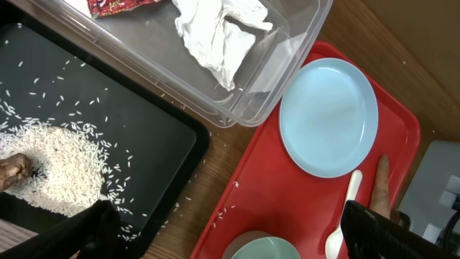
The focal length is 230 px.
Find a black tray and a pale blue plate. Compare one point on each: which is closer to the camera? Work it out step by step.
Black tray: pixel (144, 122), depth ≈ 29.7 cm
Pale blue plate: pixel (328, 116), depth ≈ 37.5 cm
Compare the depths: 29.7 < 37.5
Closer to the camera: black tray
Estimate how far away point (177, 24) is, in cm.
28.0
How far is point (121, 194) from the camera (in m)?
0.291
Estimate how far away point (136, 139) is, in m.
0.295
